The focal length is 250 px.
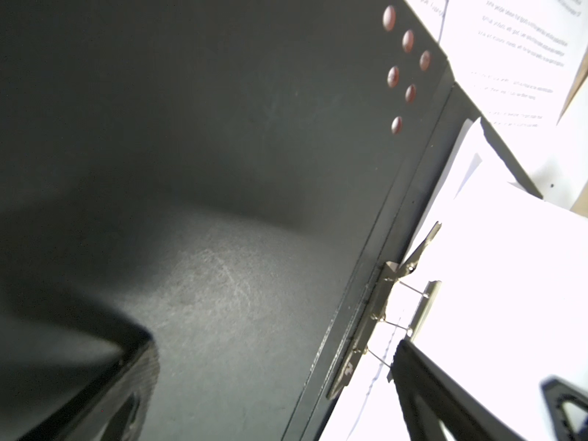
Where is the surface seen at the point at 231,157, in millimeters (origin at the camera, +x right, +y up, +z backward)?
(-21, 20, -82)

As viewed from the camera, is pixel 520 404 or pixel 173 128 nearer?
pixel 173 128

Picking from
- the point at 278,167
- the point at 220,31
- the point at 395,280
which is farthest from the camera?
the point at 395,280

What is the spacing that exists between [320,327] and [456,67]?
5.63 inches

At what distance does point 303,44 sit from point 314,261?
8.2cm

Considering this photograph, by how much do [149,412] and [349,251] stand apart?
0.348 feet

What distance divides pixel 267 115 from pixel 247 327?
3.26 inches

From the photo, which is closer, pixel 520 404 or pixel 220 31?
pixel 220 31

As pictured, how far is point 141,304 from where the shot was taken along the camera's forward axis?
0.08 metres

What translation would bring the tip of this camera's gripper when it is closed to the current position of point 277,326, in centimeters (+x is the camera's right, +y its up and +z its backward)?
(-0.1, 0.1, -2.3)

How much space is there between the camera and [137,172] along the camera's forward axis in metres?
0.07

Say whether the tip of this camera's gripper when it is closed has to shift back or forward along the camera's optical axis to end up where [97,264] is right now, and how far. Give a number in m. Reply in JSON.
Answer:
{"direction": "back", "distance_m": 0.026}

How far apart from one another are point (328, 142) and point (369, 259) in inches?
2.72

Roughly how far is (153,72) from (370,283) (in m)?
0.14

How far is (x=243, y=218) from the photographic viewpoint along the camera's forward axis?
0.299 ft

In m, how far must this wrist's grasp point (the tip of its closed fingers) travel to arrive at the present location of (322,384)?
0.08

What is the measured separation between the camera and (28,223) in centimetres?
5.9

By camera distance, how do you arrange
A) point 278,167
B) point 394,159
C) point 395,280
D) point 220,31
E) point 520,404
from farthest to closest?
point 520,404 > point 395,280 > point 394,159 > point 278,167 > point 220,31

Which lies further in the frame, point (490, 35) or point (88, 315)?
point (490, 35)

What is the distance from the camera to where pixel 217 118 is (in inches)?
2.97

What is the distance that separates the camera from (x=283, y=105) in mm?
85

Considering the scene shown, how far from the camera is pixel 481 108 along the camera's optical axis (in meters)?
0.15

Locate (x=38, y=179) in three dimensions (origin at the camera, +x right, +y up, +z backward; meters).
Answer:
(-0.065, 0.010, -0.058)

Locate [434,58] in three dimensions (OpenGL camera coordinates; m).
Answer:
(0.065, 0.071, -0.117)

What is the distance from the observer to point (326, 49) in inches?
3.44

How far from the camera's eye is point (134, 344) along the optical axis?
0.08m

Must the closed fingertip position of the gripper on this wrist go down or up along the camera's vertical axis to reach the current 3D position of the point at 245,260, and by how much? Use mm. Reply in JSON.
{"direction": "up", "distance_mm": 34}
